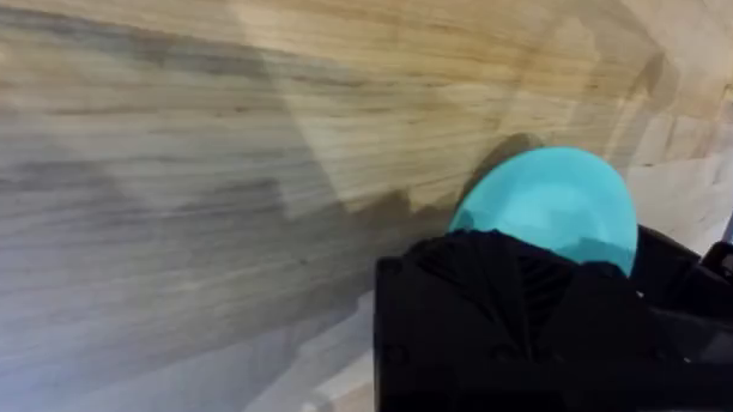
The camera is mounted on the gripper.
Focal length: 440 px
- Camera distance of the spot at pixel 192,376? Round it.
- ~0.13 metres
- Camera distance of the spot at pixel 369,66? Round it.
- ~0.14 metres
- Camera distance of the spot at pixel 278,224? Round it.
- ~0.14 metres
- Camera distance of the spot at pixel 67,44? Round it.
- ~0.09 metres
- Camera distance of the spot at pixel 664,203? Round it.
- ~0.49 metres
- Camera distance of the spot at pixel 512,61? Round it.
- ~0.20 metres
